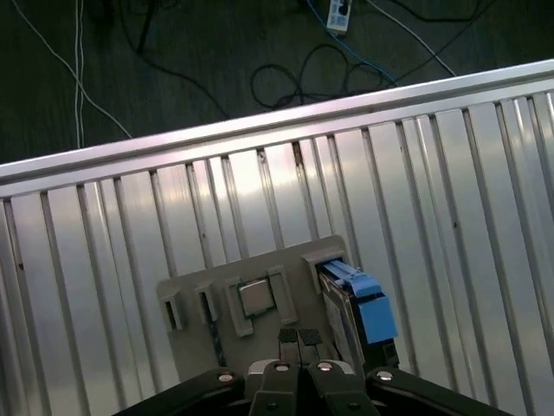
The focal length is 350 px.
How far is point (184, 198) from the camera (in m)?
0.376
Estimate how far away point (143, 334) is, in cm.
36.9
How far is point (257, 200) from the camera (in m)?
0.379
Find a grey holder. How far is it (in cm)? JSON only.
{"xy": [195, 351], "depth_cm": 36.2}
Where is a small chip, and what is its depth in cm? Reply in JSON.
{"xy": [256, 296], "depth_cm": 35.7}
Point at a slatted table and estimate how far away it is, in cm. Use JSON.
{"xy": [433, 217], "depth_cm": 38.6}
